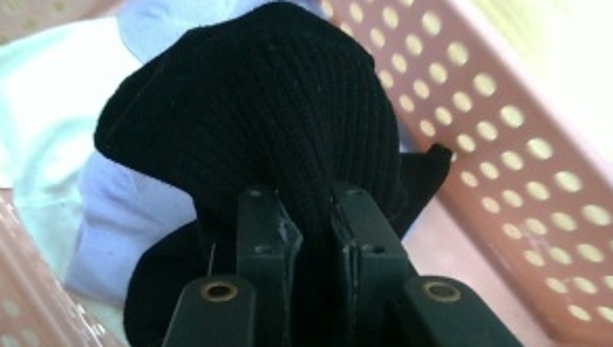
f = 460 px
Q: Assess if the pink basket seen at (488, 139) is at a larger distance from the camera than the black sock seen at (279, 120). Reply YES or NO.
A: YES.
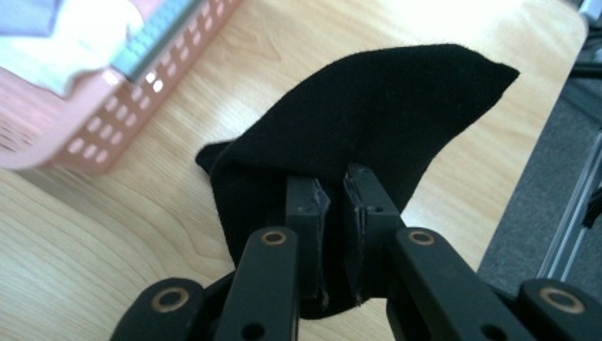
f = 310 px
Q: Assess if the black sock seen at (354, 120) is at a larger distance from the camera than the point at (41, 157). Reply YES or NO.
A: NO.
